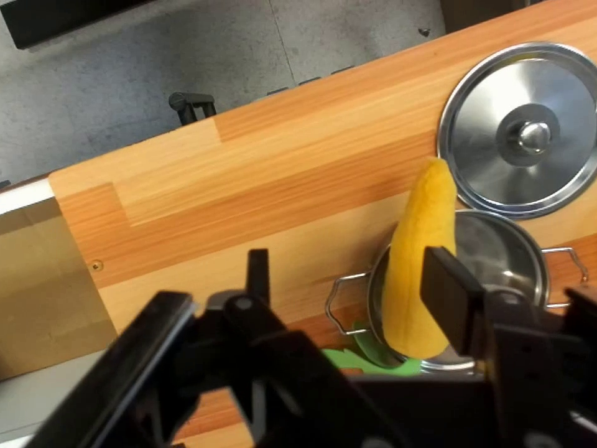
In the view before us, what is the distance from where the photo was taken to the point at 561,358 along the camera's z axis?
113 mm

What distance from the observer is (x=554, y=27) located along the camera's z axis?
25.5cm

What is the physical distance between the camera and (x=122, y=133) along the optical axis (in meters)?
0.812

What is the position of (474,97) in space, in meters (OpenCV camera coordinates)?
(0.098, -0.071, 0.260)

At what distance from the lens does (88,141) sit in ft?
2.666

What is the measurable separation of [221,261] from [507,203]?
0.175 meters

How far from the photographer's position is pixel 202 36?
0.779 m

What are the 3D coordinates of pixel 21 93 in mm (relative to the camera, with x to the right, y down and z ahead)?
(-492, -233, 786)

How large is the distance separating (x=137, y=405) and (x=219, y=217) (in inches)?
7.72

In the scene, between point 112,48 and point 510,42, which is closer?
point 510,42

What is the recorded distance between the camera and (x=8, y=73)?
0.777 m

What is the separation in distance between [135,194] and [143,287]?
0.059 meters

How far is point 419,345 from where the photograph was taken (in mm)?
235

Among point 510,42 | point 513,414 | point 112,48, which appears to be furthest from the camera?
point 112,48

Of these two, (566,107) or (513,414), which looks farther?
(566,107)

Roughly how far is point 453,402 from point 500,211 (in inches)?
8.15

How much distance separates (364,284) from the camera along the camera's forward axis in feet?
0.949

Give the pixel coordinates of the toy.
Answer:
[416,267]
